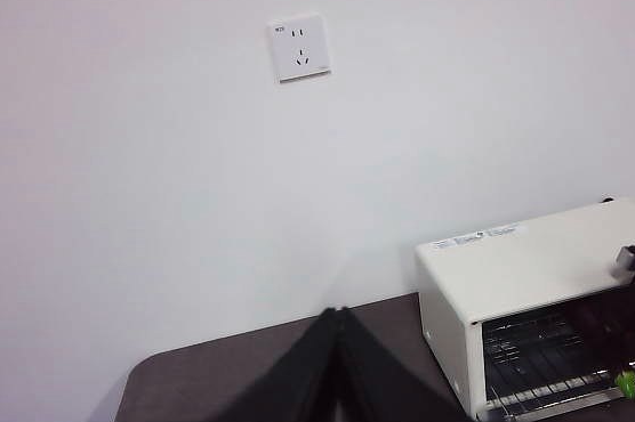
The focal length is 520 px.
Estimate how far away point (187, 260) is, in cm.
94.6
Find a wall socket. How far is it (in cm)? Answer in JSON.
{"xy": [299, 48], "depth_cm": 83.1}
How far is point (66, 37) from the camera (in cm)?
77.1
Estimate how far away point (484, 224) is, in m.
1.027
